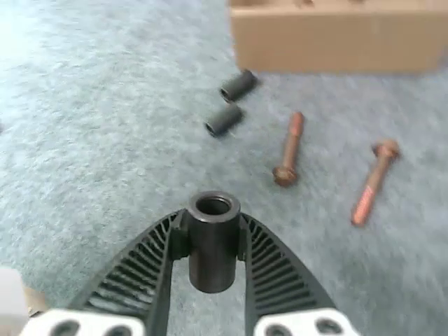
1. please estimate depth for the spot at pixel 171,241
~0.115 m
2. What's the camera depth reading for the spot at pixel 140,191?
~0.280 m
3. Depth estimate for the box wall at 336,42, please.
~0.284 m
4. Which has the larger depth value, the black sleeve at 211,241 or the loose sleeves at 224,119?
the loose sleeves
